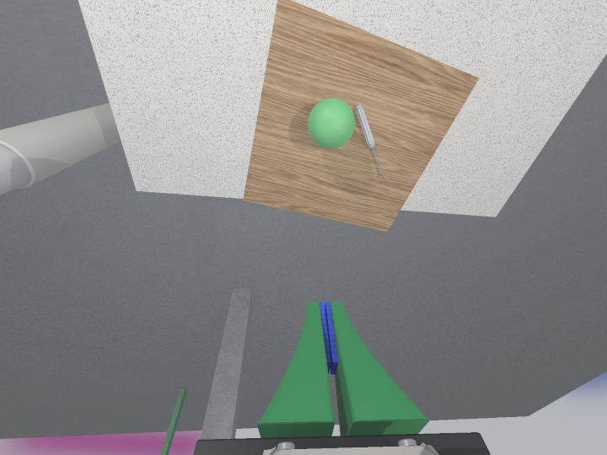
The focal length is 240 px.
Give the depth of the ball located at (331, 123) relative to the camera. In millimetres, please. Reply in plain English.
The estimated depth of the ball located at (331, 123) from the camera is 341 mm.

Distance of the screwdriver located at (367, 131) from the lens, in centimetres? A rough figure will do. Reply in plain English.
Looking through the camera, the screwdriver located at (367, 131) is about 41 cm away.

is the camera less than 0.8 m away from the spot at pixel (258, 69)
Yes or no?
yes

